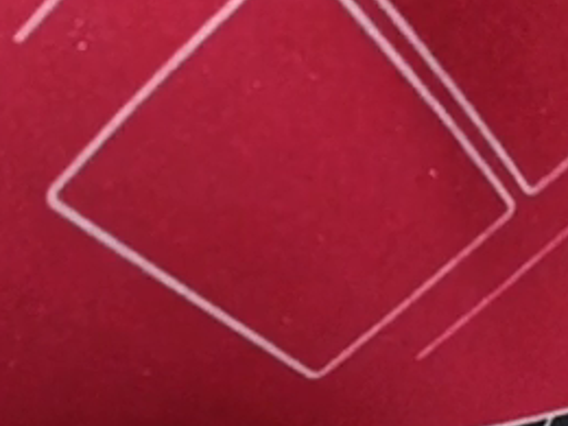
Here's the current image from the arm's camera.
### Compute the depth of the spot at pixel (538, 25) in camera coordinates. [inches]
Approximately 3.1 in.

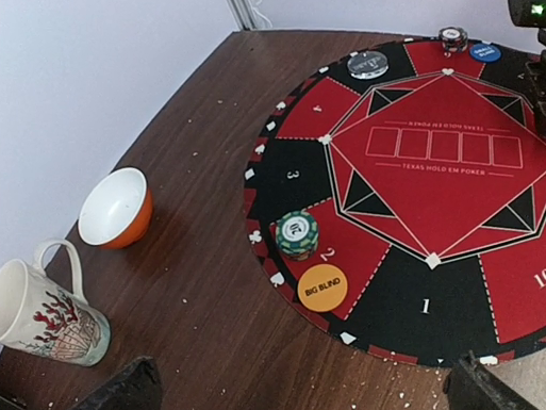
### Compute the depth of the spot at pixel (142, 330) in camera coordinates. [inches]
Approximately 15.0 in.

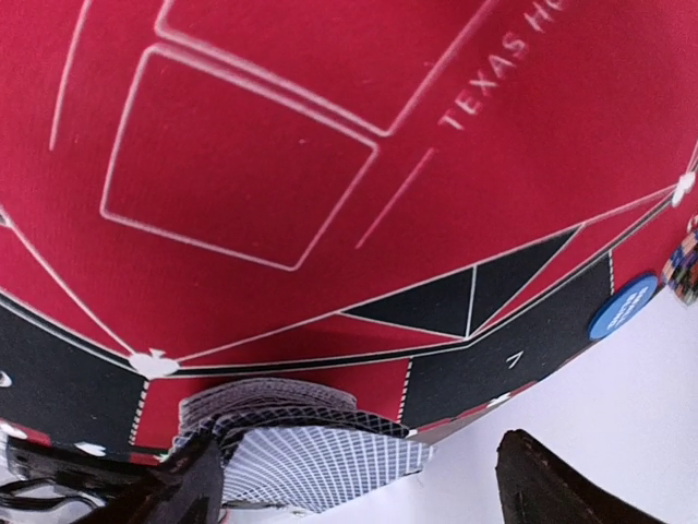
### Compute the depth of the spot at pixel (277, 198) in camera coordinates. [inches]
Approximately 2.8 in.

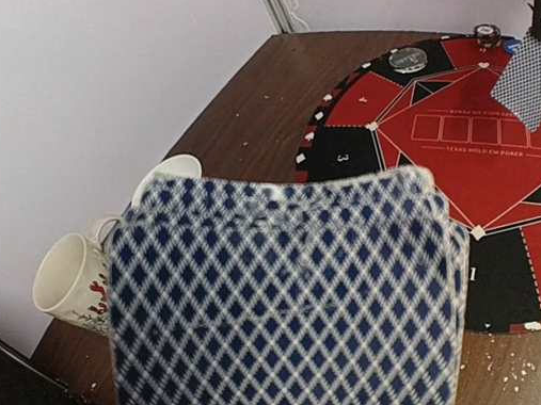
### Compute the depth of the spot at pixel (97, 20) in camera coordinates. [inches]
Approximately 18.8 in.

